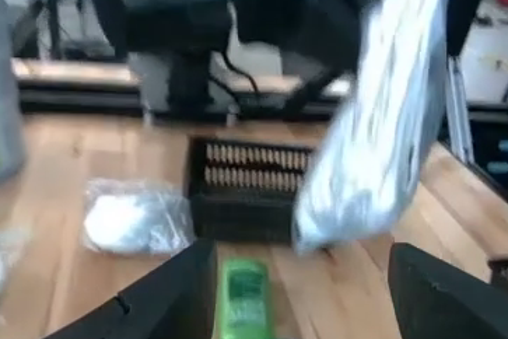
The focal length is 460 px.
### What planar move lines the claw up with the packet at <374, 116>, no forward motion, in m? Round it. Positive means right and up.
0.02, 0.03

### How far ahead of the fingertips is the packet at <374, 116>, measured along the gripper's pointing direction, in m? Round it.
0.03

